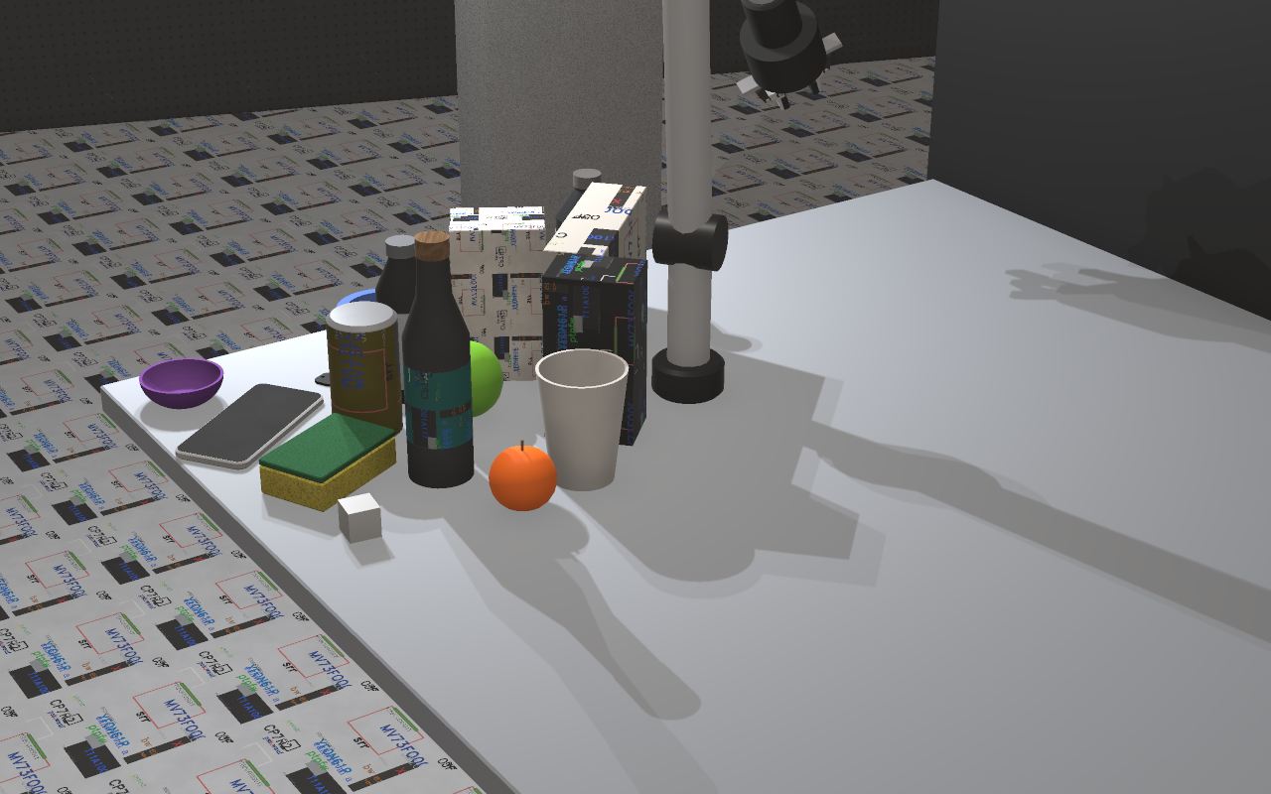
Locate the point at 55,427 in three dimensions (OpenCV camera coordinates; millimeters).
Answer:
(-1049, 55, 3645)

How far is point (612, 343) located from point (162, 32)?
361.4cm

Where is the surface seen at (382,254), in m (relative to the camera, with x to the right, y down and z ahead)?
(-0.552, -0.311, 4.407)

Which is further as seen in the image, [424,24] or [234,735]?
[424,24]

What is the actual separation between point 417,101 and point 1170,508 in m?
3.858

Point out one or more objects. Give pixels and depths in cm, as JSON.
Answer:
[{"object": "box", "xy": [500, 282], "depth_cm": 197.3}, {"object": "sponge", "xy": [328, 462], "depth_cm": 178.7}]

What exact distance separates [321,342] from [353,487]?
0.336 meters

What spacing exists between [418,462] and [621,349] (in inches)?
8.35

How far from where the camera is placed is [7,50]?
505.9cm

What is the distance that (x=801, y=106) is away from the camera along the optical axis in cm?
537.5

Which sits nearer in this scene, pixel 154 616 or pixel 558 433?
pixel 558 433

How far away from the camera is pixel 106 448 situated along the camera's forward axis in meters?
3.573

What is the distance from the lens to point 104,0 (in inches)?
199.82

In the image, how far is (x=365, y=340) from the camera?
72.53 inches

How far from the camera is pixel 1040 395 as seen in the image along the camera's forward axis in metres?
1.998

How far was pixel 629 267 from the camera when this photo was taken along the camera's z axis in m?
1.857

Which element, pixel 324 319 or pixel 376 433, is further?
pixel 324 319

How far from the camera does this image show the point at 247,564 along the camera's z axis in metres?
3.214
